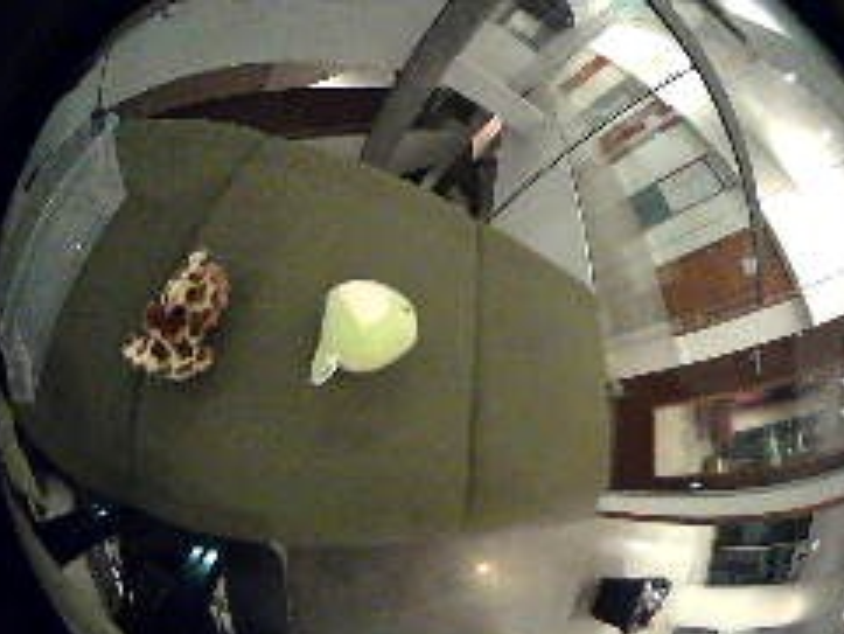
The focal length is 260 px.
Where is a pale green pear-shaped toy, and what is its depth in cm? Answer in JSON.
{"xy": [369, 324], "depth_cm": 29.5}
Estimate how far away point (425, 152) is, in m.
5.02
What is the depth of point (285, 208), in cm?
37.9
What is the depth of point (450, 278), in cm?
55.1
